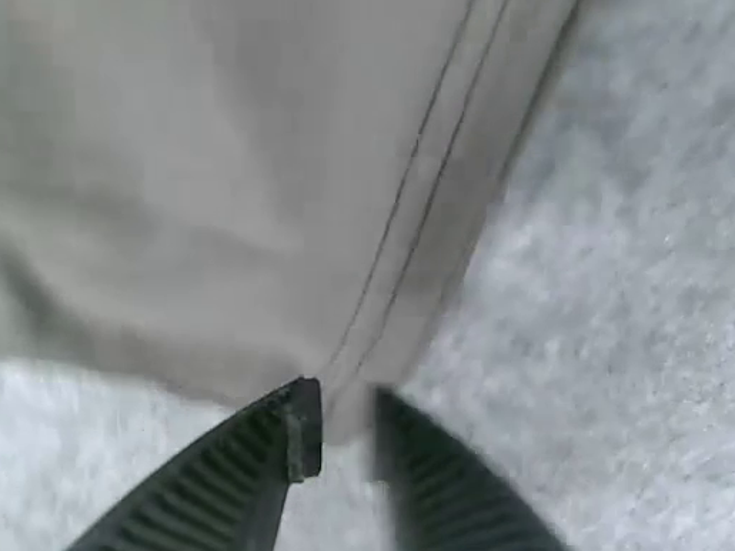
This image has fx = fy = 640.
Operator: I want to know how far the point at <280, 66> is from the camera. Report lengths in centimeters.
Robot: 14.9
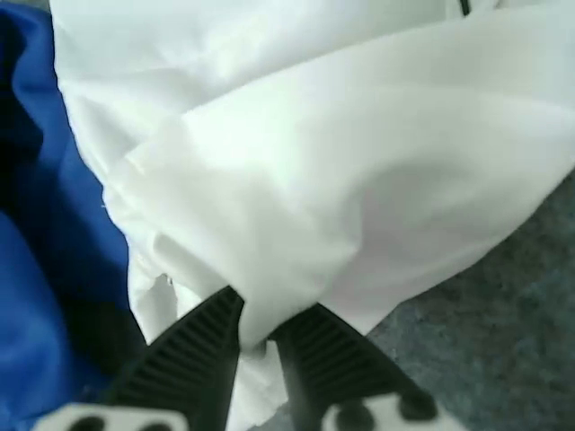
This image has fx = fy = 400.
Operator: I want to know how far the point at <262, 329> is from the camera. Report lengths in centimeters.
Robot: 11.9
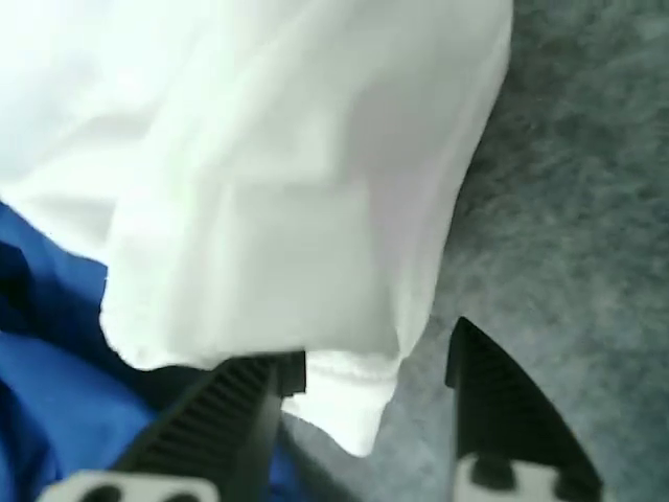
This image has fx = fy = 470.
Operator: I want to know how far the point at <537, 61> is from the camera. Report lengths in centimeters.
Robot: 13.4
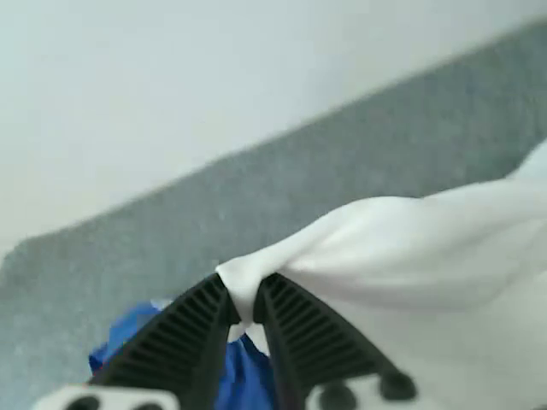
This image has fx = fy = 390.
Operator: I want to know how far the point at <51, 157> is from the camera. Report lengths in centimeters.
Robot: 48.9
